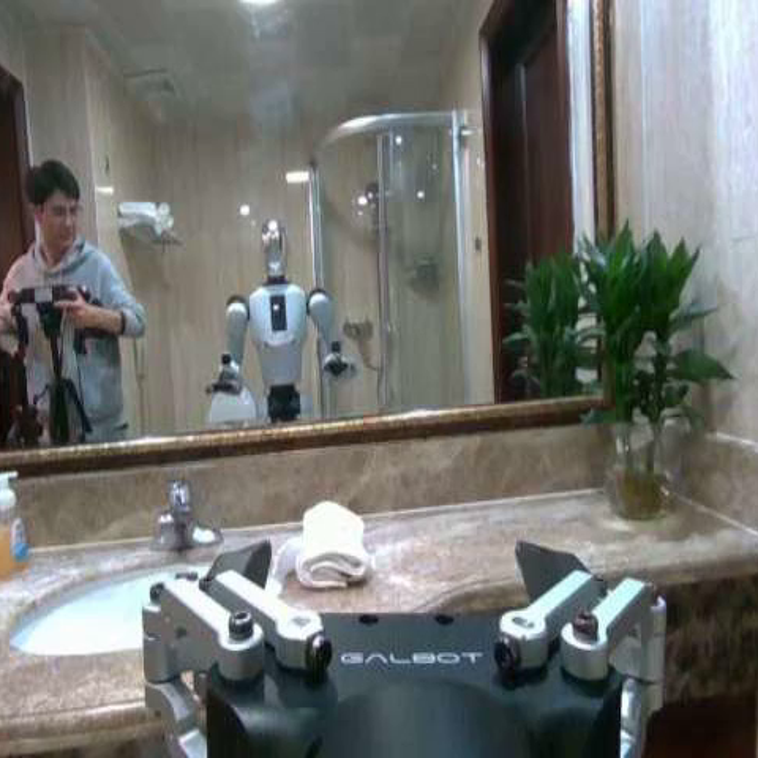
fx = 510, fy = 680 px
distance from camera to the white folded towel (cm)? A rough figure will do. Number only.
85
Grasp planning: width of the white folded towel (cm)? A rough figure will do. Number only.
11
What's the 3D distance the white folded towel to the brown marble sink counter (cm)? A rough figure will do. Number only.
30
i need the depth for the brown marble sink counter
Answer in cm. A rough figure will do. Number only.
93
